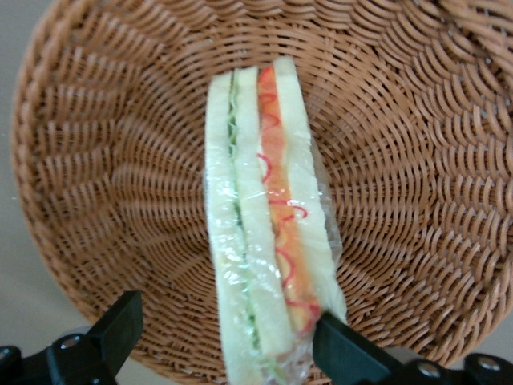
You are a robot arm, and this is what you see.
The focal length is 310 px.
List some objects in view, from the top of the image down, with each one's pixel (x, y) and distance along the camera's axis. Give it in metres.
1. brown wicker basket: [409, 107], 0.182 m
2. wrapped sandwich: [276, 248], 0.130 m

